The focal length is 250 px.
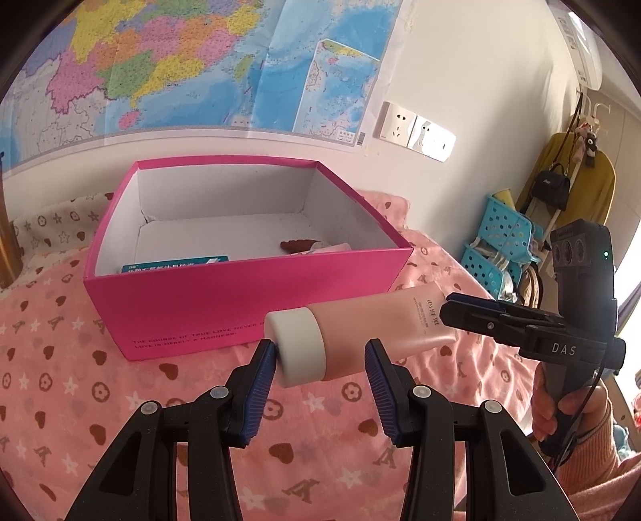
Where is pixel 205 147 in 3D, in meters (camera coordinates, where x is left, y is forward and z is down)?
(0.184, 0.316, -0.212)

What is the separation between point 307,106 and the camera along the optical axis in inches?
13.22

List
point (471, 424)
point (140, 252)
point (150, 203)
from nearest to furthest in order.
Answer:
point (471, 424) → point (140, 252) → point (150, 203)

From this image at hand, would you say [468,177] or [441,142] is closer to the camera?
[441,142]

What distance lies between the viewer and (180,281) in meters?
0.142

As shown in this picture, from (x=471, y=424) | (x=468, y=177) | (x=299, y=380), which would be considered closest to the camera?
(x=471, y=424)

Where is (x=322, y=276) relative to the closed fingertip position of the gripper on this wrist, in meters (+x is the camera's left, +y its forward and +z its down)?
(-0.001, 0.075, -0.039)

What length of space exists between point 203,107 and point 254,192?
0.554 ft

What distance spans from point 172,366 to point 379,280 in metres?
0.223

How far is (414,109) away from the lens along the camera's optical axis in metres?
0.408

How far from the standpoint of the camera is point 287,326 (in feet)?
0.390

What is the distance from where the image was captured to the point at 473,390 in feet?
0.767

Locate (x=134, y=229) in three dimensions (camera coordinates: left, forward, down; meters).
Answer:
(0.259, 0.264, -0.072)

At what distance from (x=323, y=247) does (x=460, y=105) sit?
533 mm

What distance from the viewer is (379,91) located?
0.358 meters

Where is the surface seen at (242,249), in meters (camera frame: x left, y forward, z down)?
(0.108, 0.324, -0.044)

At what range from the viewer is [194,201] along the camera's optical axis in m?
0.327

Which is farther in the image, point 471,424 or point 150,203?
point 150,203

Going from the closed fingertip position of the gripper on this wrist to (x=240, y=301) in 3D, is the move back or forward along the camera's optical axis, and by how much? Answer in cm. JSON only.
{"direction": "forward", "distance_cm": 5.1}

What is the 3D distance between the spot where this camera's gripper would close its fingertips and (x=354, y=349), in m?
0.018

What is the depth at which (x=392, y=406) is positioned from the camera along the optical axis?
0.239 feet

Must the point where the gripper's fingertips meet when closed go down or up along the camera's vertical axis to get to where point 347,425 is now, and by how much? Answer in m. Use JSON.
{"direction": "down", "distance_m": 0.090}

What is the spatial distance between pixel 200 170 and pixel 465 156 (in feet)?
2.212

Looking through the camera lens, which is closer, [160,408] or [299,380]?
[160,408]

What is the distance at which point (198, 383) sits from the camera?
182 millimetres

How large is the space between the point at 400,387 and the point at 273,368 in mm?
59

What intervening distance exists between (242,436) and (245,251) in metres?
0.288
